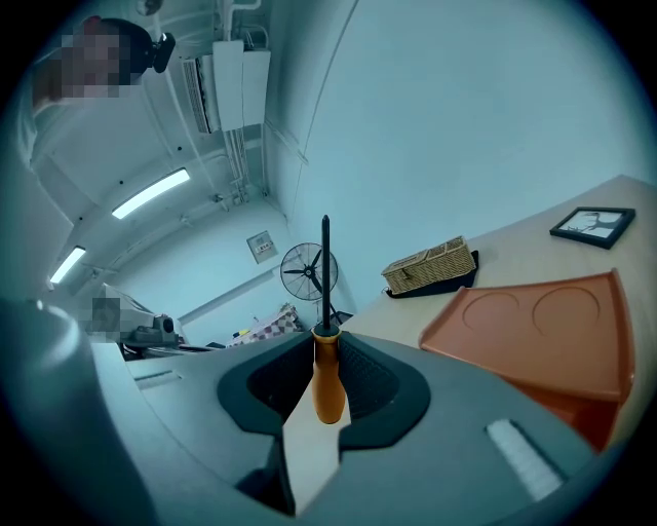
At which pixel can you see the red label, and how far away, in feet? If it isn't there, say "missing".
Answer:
missing
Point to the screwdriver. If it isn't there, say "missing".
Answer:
column 326, row 382
